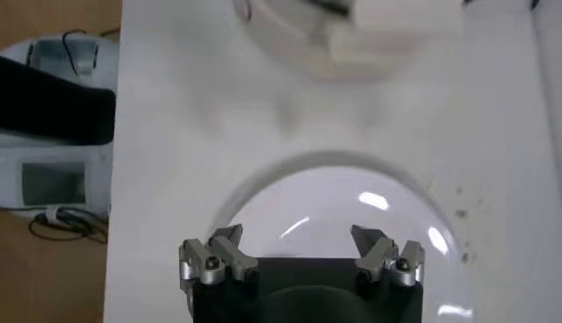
What is the depth value of the spot at <330, 33>?
A) 0.256 metres
B) 0.069 metres
C) 0.133 metres
D) 0.491 metres
A)
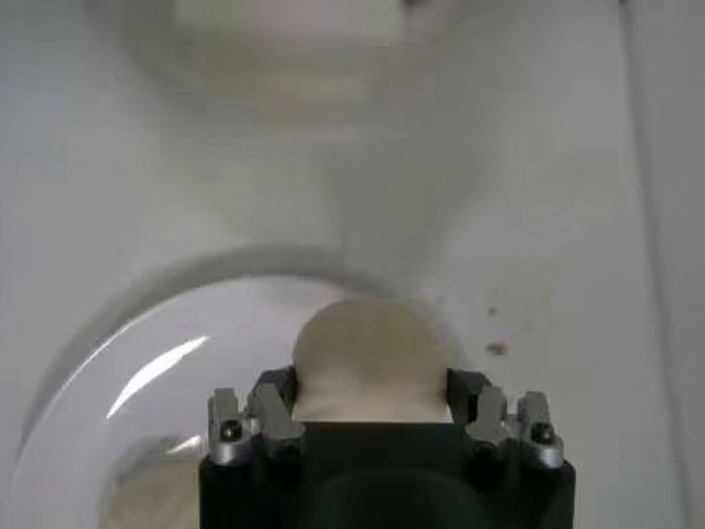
What is the depth value of the spot at <642, 97>?
A) 0.749 metres
B) 0.412 metres
B)
